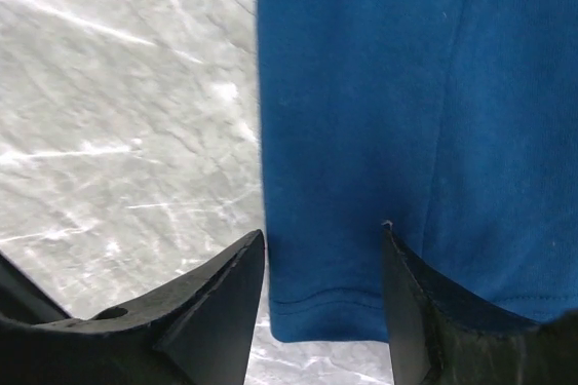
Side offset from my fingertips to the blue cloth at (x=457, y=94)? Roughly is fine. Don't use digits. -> right: four centimetres
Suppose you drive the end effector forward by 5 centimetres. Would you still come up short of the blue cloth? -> no
